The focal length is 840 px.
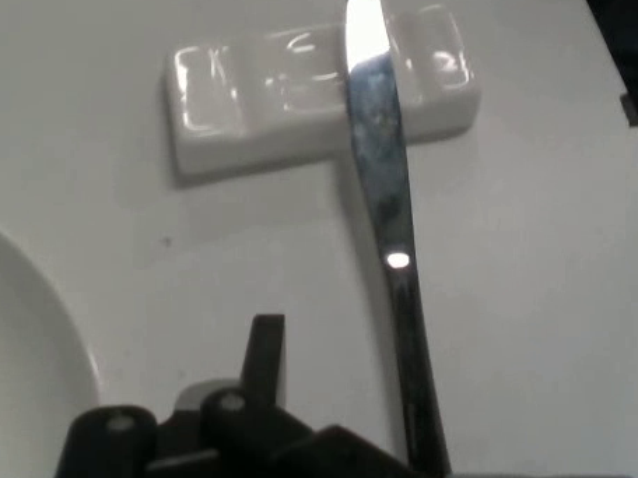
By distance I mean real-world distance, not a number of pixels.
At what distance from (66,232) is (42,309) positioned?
4.0 cm

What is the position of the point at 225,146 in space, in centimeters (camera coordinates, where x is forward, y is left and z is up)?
(27.5, 3.0, 3.0)

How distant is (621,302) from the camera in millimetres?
282

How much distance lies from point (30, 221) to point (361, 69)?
0.396 feet

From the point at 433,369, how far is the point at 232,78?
0.12 m

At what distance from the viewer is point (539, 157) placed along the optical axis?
29.7 cm

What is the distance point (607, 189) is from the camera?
294mm

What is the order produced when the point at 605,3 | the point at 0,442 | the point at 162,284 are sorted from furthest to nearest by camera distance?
the point at 605,3 > the point at 162,284 > the point at 0,442

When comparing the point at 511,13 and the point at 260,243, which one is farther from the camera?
the point at 511,13

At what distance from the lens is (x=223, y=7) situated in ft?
1.02

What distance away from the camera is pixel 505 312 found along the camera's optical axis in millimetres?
279

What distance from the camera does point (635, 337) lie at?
0.28 metres

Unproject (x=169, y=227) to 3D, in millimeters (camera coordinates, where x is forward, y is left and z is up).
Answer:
(282, 50, 4)

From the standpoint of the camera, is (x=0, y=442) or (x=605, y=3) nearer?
(x=0, y=442)

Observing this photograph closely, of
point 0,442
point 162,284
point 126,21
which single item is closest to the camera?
point 0,442

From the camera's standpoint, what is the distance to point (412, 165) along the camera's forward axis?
0.29m

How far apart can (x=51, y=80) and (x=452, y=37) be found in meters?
0.14

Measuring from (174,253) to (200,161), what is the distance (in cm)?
3.2

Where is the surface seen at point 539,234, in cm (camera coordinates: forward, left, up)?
(28.8, -7.5, 0.2)

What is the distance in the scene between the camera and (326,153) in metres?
0.29

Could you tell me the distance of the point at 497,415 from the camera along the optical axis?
269mm

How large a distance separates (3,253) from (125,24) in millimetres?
102

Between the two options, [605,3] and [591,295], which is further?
[605,3]
